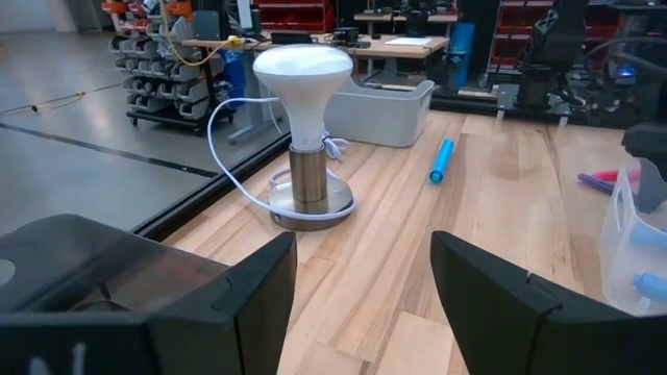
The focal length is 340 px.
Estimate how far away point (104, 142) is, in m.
2.974
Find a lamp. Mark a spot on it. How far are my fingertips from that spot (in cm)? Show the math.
Where the fingertips would meet: at (367, 249), depth ≈ 11.0 cm
Lamp: at (304, 71), depth ≈ 29.2 cm
Ahead = object depth − fingertip depth = 29.2 − 11.0 = 18.2 cm
Right of the fingertips ≈ -3.7 cm
Down from the fingertips ≈ -12.3 cm
Straight-line distance = √(ahead² + right² + down²) = √(18.2² + (-3.7)² + (-12.3)²) = 22.3 cm
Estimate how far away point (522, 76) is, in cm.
64.2
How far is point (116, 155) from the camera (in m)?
2.721
